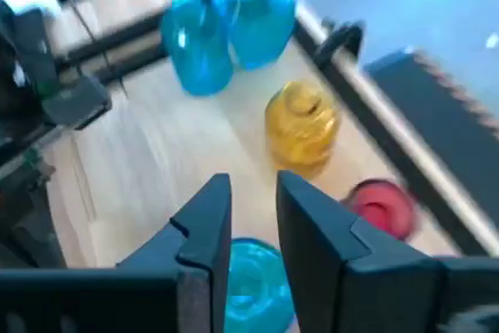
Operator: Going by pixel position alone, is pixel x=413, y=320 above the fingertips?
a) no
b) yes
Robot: a
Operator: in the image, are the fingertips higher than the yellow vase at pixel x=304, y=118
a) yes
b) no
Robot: b
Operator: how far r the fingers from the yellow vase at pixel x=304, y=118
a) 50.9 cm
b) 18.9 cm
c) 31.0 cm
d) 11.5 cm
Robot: b
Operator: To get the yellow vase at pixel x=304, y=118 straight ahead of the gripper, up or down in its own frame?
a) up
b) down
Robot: b
